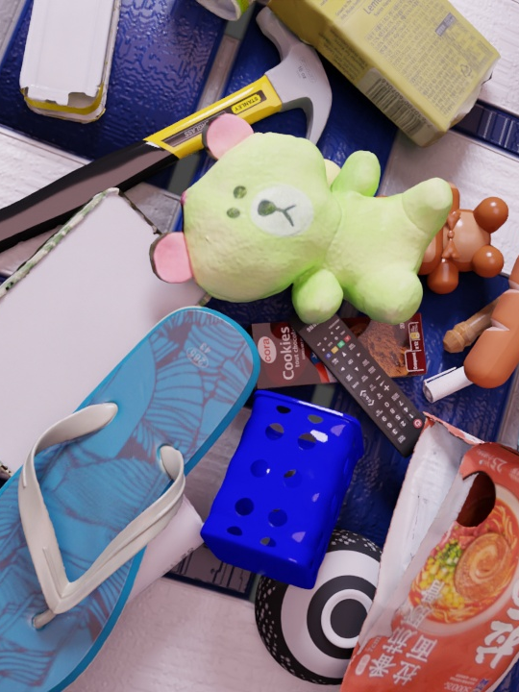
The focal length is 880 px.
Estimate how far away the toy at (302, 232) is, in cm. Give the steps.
Endpoints: (157, 239), (417, 310)
Real span: about 20.3 cm
Span in pixels = sqrt((417 - 157)^2 + (310 - 239)^2) = 270 px
Depth = focal length * real span / span in pixels = 880 * 20.3 / 270 = 66.2 cm
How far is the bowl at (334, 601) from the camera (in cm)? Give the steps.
Endpoints: (347, 530), (291, 674)
Real span: about 12.0 cm
Span in pixels = sqrt((347 - 291)^2 + (674 - 530)^2) = 155 px
Depth = focal length * real span / span in pixels = 880 * 12.0 / 155 = 68.1 cm
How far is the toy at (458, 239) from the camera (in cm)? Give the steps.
Endpoints: (486, 198), (452, 291)
Real span: about 8.3 cm
Span in pixels = sqrt((486 - 452)^2 + (291 - 198)^2) = 99 px
Depth = focal length * real span / span in pixels = 880 * 8.3 / 99 = 73.8 cm
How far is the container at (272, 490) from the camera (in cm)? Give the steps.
Endpoints: (313, 404), (252, 572)
Real span: about 13.2 cm
Span in pixels = sqrt((313 - 252)^2 + (572 - 404)^2) = 179 px
Depth = focal length * real span / span in pixels = 880 * 13.2 / 179 = 64.9 cm
